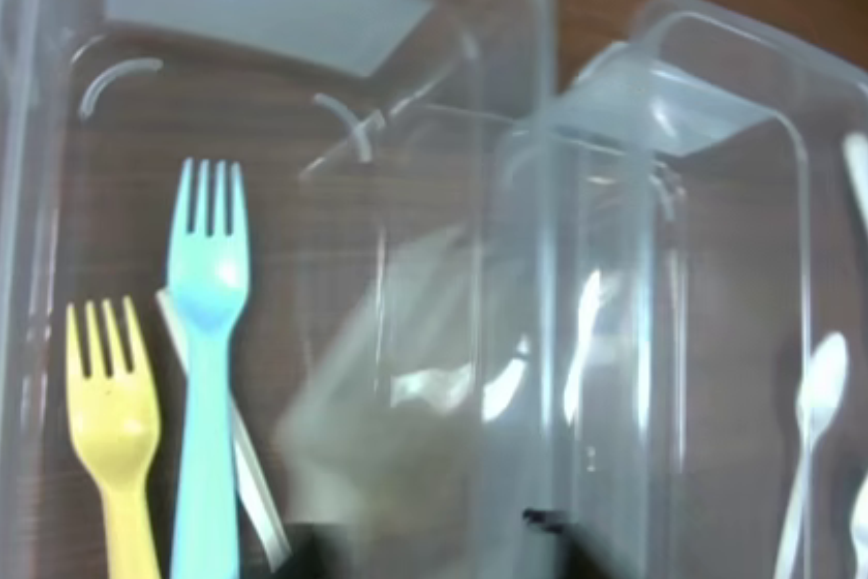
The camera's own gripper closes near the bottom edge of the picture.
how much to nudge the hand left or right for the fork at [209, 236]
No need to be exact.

Left by 8 centimetres.

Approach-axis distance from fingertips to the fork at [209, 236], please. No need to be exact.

~14 centimetres.

